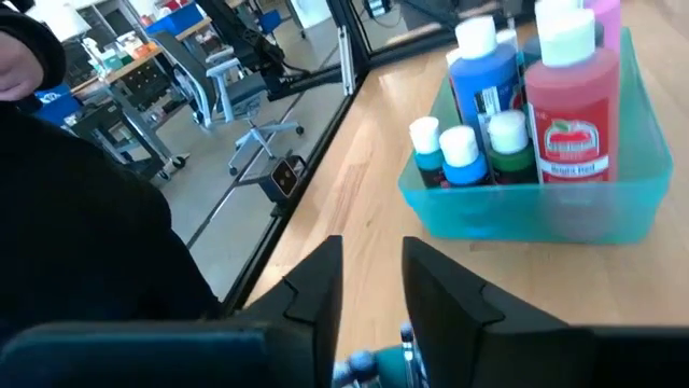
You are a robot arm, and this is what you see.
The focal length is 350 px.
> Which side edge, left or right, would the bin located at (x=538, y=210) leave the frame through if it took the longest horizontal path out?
left
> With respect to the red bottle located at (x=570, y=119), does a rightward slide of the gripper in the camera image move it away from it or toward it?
toward it
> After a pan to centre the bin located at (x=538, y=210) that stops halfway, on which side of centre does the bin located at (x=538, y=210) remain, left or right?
right
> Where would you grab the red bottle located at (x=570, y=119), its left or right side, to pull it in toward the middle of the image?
left
